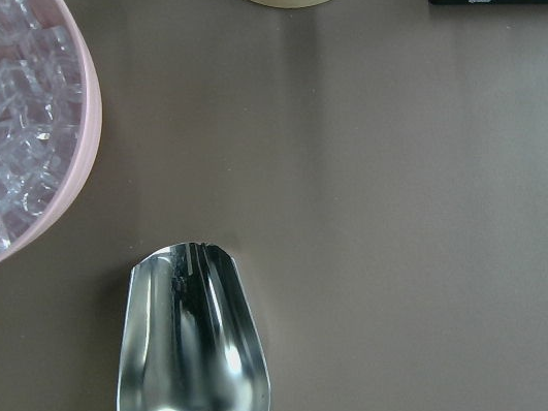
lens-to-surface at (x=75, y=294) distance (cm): 35
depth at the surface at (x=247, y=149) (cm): 34
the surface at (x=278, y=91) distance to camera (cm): 34
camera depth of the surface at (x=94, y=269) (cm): 35
